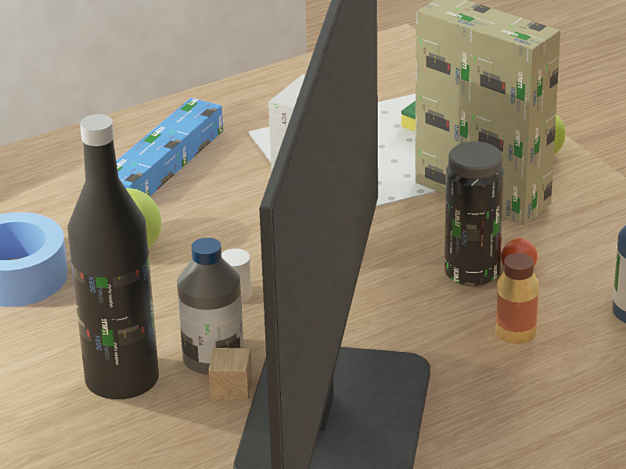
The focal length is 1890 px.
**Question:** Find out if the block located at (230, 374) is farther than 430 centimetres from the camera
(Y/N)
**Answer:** N.

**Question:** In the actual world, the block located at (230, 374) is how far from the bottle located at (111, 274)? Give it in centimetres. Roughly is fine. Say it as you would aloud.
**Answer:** Sixteen centimetres.

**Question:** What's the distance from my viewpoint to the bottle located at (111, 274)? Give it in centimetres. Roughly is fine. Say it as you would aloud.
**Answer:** One hundred eighty-two centimetres.

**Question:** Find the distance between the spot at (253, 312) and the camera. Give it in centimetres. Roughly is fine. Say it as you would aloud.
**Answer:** Two hundred two centimetres.

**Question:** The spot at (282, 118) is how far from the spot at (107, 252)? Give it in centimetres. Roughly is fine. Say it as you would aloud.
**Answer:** Thirty centimetres.

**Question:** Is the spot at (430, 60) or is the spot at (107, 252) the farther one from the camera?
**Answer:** The spot at (430, 60).

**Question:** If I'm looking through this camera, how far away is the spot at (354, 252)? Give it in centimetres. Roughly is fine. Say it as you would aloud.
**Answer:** One hundred eighty-eight centimetres.

